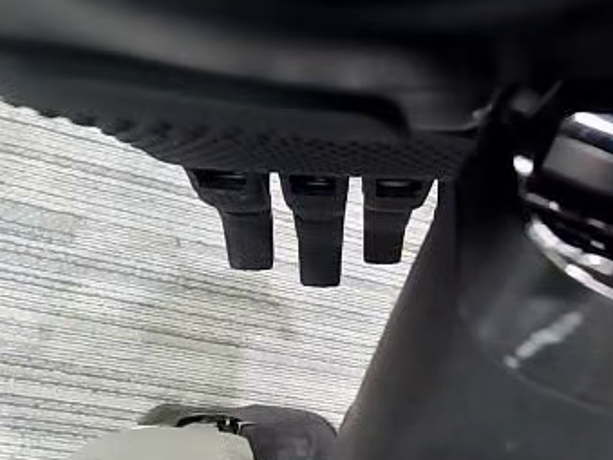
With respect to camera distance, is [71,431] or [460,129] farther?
[71,431]

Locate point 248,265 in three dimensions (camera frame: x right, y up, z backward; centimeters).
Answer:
(-2.0, -1.3, -19.6)

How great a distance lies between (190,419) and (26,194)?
0.888 ft

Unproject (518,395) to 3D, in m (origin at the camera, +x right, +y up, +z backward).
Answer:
(0.025, -0.019, -0.060)

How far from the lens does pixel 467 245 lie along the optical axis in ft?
0.22

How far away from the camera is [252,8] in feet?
0.17

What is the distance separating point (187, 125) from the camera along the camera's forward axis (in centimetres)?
7.4

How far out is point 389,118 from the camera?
63 millimetres

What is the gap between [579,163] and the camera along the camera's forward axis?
59 millimetres

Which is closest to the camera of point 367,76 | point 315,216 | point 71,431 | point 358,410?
point 367,76

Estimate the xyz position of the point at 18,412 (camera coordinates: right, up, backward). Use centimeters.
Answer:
(-26.7, -17.3, -55.1)

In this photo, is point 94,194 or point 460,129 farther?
point 94,194

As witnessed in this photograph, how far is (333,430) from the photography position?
532 millimetres

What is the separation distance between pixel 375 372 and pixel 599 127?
49mm

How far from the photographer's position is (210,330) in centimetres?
58.4

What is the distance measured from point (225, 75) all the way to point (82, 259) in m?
0.56

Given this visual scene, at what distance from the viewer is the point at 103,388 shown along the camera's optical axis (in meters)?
0.56

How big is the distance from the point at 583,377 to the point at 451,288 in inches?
0.74

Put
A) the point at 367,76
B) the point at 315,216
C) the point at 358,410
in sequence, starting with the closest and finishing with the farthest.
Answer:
1. the point at 367,76
2. the point at 358,410
3. the point at 315,216

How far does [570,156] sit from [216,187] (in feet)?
0.29

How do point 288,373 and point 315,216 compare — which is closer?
point 315,216

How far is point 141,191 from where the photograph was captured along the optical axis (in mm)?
600

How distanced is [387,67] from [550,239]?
26 mm
